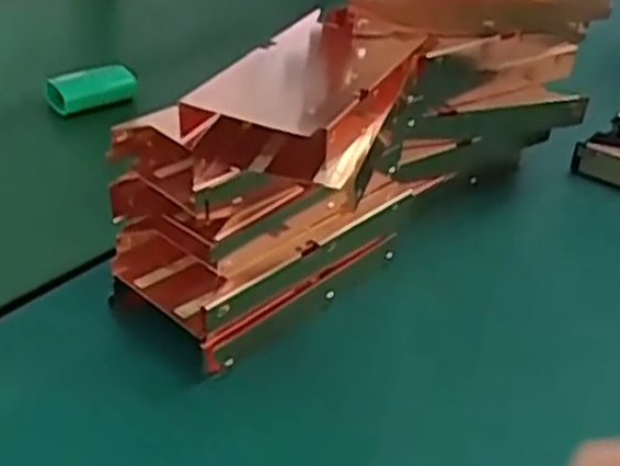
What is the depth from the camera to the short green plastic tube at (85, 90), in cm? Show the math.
Opposite edges: (46, 100), (136, 77)
Actual size across the line of sight ~ 7.2 cm
Size in pixels = sqrt((136 - 46)**2 + (100 - 77)**2) = 93 px
Focal length ~ 830 px
Depth = focal length * actual size / size in pixels = 830 * 7.2 / 93 = 64.3 cm
